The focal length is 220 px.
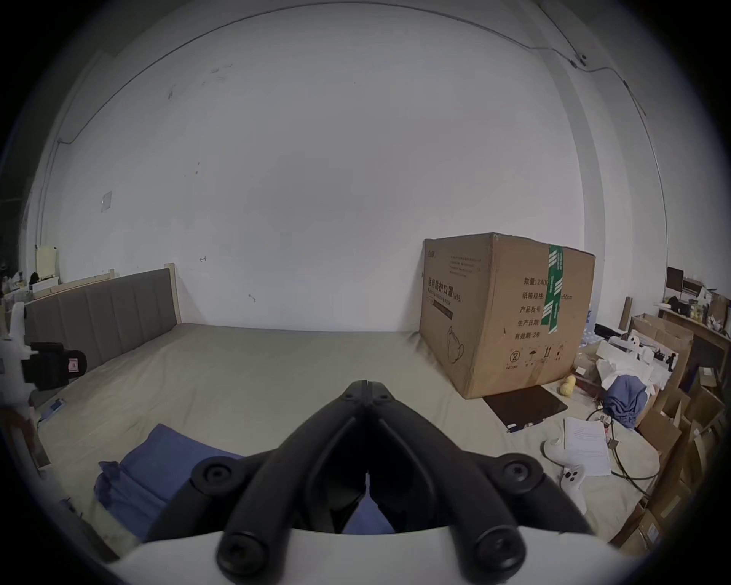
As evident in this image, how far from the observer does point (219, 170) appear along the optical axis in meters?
0.932

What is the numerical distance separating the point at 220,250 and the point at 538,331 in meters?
1.485

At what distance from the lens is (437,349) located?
862 mm

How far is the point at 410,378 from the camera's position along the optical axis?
2.296ft

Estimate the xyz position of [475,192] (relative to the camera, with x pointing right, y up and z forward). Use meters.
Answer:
(0.615, 0.562, 1.026)

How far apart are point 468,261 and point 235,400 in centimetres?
80.9

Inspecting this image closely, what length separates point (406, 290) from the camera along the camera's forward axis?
3.701ft

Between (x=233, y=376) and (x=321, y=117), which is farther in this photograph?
(x=321, y=117)

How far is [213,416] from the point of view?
16.58 inches

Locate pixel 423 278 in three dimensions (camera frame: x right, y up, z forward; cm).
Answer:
(30.6, 7.3, 110.0)

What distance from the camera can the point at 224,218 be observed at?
99.6cm

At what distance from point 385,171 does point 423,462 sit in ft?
3.820

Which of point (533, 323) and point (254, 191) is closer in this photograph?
point (533, 323)

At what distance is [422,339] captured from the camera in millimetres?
1050

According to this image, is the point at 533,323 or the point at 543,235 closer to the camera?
the point at 533,323

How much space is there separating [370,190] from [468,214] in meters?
0.550

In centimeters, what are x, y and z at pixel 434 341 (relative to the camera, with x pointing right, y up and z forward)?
(30.3, -21.2, 89.6)

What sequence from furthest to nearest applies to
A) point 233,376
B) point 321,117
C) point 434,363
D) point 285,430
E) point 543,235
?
point 543,235
point 321,117
point 434,363
point 233,376
point 285,430

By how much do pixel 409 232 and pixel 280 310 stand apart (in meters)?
0.796

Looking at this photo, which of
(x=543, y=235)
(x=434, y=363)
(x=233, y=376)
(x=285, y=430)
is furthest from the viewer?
(x=543, y=235)

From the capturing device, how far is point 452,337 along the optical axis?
2.348 feet

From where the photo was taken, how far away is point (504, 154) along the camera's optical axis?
97.0cm

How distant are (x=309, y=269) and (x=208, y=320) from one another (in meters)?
0.740
